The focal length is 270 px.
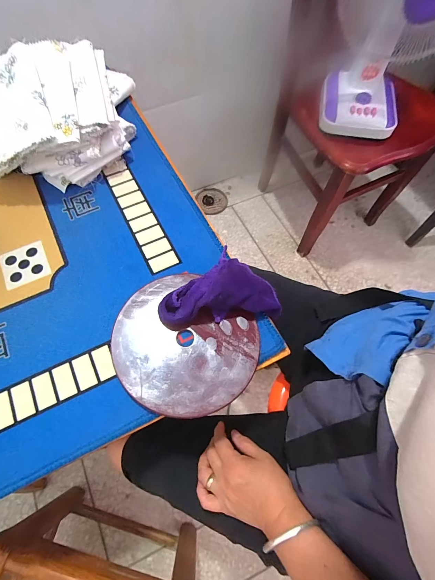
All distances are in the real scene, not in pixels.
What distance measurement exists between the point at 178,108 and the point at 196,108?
7.4 centimetres

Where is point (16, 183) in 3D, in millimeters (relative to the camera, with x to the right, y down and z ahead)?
(-335, -175, 425)

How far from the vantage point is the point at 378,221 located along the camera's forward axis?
4.105 ft

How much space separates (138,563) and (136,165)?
3.302ft

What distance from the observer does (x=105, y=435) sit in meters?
0.284

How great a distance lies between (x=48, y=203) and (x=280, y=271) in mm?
901

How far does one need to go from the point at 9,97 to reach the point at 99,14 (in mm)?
583

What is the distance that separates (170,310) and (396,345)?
0.822 feet

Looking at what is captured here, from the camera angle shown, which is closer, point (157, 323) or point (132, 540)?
point (157, 323)

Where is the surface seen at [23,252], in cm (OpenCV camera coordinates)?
(-29.0, -5.5, 37.5)

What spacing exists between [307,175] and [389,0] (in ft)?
1.233

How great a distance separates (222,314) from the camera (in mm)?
346

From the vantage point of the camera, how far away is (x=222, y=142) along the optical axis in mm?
1255

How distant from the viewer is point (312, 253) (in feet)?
3.859

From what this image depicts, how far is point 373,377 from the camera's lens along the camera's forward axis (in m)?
0.285

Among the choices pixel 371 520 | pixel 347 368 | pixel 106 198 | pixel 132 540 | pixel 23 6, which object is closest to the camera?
pixel 371 520

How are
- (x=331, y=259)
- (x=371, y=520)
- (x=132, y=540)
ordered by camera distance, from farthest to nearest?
(x=331, y=259)
(x=132, y=540)
(x=371, y=520)

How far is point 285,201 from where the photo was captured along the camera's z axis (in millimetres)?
1318

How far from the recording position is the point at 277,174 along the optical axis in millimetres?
1302

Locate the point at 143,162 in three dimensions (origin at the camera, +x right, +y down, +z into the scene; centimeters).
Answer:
(-13.3, -21.9, 47.1)

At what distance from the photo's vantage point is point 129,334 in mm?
327

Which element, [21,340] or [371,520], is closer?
[371,520]

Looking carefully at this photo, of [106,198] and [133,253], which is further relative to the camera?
[106,198]
